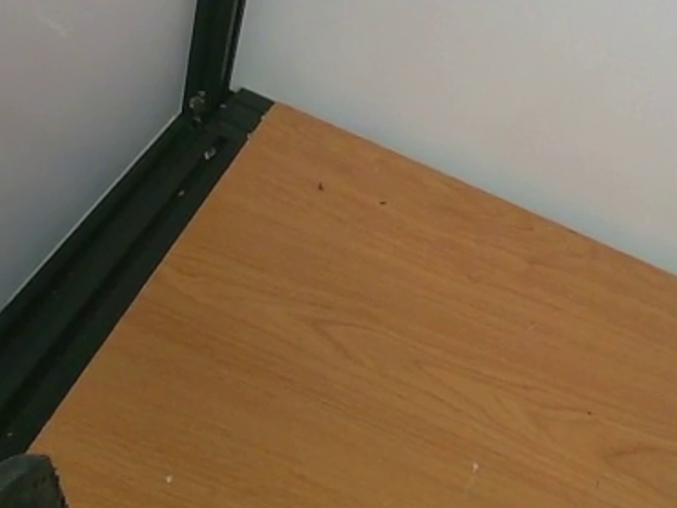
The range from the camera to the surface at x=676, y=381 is 51.1 centimeters.
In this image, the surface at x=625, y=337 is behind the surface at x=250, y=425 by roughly 12.6 centimeters.
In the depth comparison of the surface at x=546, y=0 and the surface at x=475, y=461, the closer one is the surface at x=475, y=461.
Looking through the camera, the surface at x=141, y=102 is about 53.4 centimeters away.
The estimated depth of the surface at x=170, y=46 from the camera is 54.5 centimeters.
